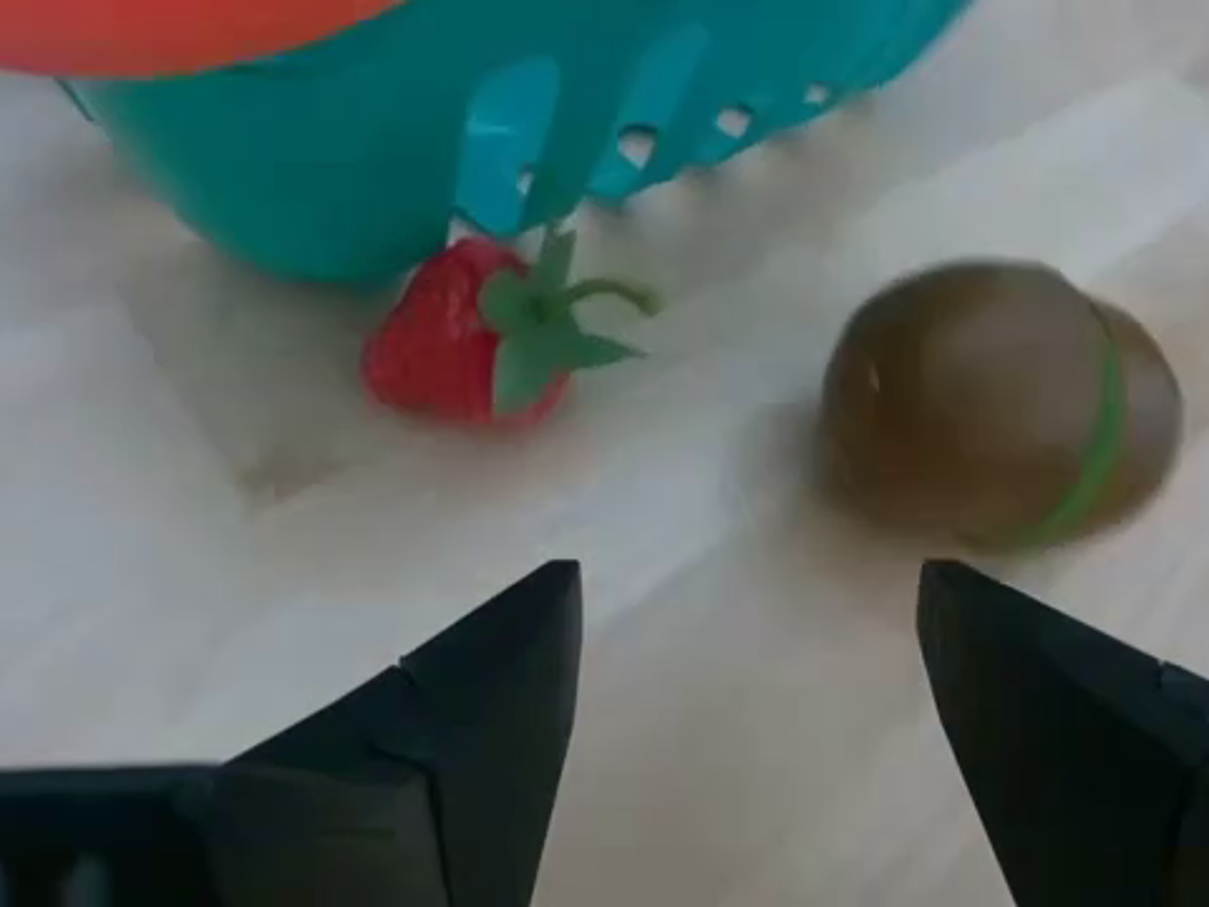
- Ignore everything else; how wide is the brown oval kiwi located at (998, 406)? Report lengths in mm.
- 63 millimetres
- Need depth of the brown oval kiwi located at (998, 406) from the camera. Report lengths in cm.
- 13.1 centimetres
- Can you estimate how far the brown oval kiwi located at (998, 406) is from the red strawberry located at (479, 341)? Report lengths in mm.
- 83 millimetres
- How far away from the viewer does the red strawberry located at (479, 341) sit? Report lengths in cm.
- 12.7 centimetres
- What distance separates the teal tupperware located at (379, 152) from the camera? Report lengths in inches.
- 4.5 inches
